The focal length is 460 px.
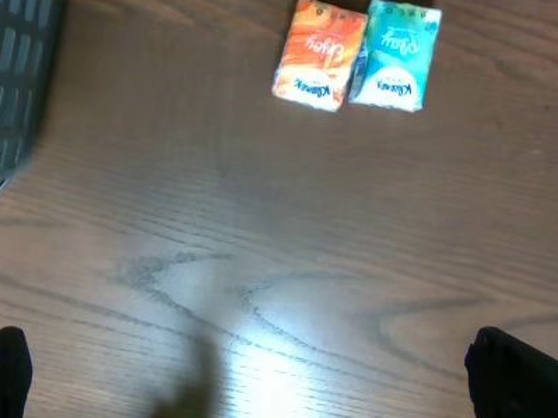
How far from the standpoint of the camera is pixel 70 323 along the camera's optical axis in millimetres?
393

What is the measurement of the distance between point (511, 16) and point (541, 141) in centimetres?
10.2

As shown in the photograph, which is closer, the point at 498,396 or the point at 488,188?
the point at 498,396

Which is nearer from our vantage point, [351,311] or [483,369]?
[483,369]

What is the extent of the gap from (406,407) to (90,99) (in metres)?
0.379

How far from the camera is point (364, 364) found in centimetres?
40.5

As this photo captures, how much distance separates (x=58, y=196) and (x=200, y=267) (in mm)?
137

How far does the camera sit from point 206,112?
1.204 feet

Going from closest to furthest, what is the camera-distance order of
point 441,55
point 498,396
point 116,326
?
point 498,396
point 441,55
point 116,326

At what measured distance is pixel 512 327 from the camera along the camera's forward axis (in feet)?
1.320

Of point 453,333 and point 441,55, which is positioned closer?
point 441,55

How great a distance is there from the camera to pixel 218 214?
0.381 m

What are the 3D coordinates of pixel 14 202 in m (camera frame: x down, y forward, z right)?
(-0.006, 0.375, -0.229)

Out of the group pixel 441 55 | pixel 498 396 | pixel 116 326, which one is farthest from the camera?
pixel 116 326

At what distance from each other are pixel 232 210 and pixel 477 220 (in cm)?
20.2

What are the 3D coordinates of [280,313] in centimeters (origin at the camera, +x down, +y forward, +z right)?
(9.0, 39.6, 0.0)

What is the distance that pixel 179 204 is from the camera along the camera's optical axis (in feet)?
1.242

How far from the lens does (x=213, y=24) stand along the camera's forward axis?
35.6cm

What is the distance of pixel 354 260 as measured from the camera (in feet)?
1.280

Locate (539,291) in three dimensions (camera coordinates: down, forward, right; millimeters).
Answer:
(69, 398, 217)

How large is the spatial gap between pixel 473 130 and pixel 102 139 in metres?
0.303

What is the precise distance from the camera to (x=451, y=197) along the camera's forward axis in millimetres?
383

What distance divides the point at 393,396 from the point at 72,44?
40.6 centimetres
